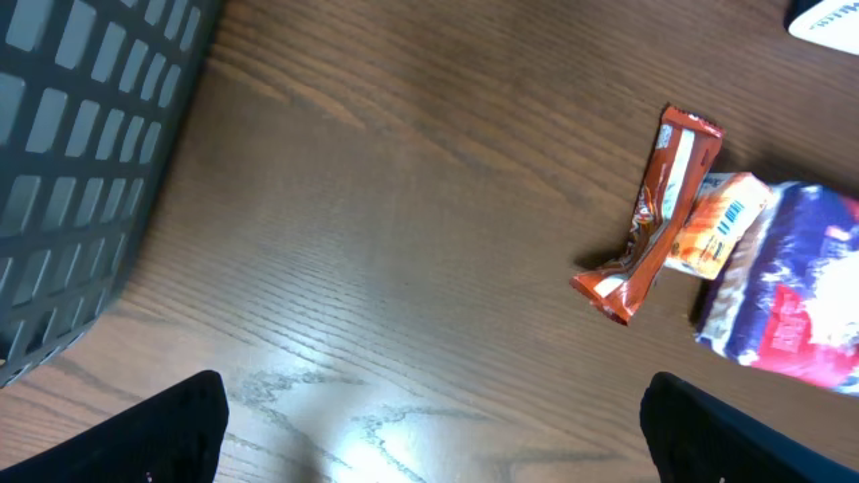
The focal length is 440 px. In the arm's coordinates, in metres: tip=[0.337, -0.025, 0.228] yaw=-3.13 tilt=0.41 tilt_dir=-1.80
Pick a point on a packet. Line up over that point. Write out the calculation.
Packet: pixel (615, 286)
Going straight down, the gripper lands at: (399, 267)
Error right in the image ≈ 0.154 m
Error up in the image ≈ -0.010 m
Image right, in the arm's axes = (cos(yaw), sin(yaw)) = (cos(-3.13), sin(-3.13)) = (-1.000, -0.012)
Image up, in the arm's axes = (-sin(yaw), cos(yaw)) = (0.012, -1.000)
Move = error right × image right + error up × image up = 0.154 × (-1.000, -0.012) + (-0.010) × (0.012, -1.000) = (-0.154, 0.008) m
New position = tip + move = (0.337, -0.025) + (-0.154, 0.008) = (0.183, -0.017) m
Length of the move = √((-0.154)² + 0.008²) = 0.154 m
Lined up before the move (within 0.02 m)? 0.154 ≥ 0.02, so no
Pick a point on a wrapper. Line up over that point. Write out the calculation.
Wrapper: pixel (780, 322)
Going straight down, the gripper lands at: (399, 267)
Error right in the image ≈ 0.261 m
Error up in the image ≈ -0.031 m
Image right, in the arm's axes = (cos(yaw), sin(yaw)) = (cos(-3.13), sin(-3.13)) = (-1.000, -0.012)
Image up, in the arm's axes = (-sin(yaw), cos(yaw)) = (0.012, -1.000)
Move = error right × image right + error up × image up = 0.261 × (-1.000, -0.012) + (-0.031) × (0.012, -1.000) = (-0.261, 0.028) m
New position = tip + move = (0.337, -0.025) + (-0.261, 0.028) = (0.076, 0.003) m
Length of the move = √((-0.261)² + 0.028²) = 0.262 m
Lined up before the move (within 0.02 m)? 0.262 ≥ 0.02, so no
